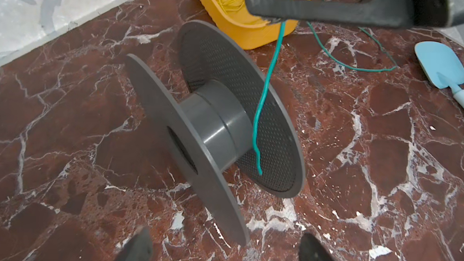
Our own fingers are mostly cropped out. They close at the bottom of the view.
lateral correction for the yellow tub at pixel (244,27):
Right: 37 mm.
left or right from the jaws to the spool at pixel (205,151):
Left.
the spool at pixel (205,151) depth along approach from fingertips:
78 mm.
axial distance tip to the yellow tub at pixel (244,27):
347 mm.
